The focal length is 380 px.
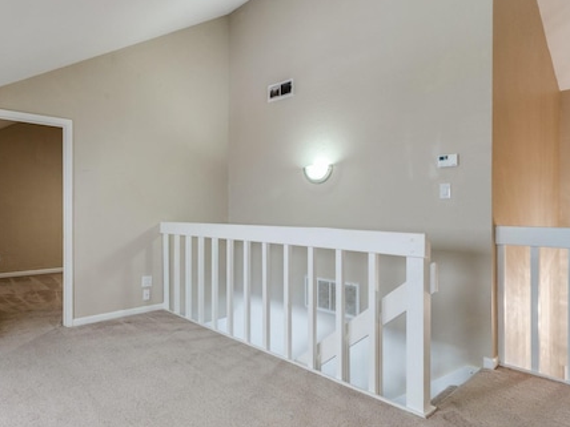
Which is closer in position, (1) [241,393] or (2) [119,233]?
(1) [241,393]

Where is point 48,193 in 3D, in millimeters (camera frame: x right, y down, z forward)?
(-3960, -334, 5838)

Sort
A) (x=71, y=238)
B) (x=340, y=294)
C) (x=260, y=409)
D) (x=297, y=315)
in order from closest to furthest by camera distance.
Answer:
(x=260, y=409) < (x=340, y=294) < (x=71, y=238) < (x=297, y=315)

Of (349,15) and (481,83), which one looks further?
(349,15)

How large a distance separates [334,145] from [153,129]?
1.83 meters

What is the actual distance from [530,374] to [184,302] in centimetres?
280

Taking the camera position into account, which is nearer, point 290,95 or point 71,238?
point 71,238

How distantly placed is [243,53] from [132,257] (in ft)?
8.63

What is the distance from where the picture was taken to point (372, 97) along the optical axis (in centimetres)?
330

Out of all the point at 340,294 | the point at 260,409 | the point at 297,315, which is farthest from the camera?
the point at 297,315

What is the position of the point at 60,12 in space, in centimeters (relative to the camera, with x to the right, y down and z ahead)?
(-123, -111, 193)

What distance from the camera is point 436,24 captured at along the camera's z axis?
2945mm

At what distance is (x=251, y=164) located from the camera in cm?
428

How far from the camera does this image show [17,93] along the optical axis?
2839 millimetres

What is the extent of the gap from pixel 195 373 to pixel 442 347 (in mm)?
1784

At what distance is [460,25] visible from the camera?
9.25 feet

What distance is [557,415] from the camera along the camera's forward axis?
2077mm

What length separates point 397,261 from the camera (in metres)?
3.17

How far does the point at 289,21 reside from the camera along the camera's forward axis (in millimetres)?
3900

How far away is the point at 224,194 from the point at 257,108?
107 centimetres

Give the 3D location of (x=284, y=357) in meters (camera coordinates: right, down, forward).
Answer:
(-0.02, 0.99, 2.63)

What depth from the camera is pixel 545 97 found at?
3949mm

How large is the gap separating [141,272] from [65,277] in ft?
2.37
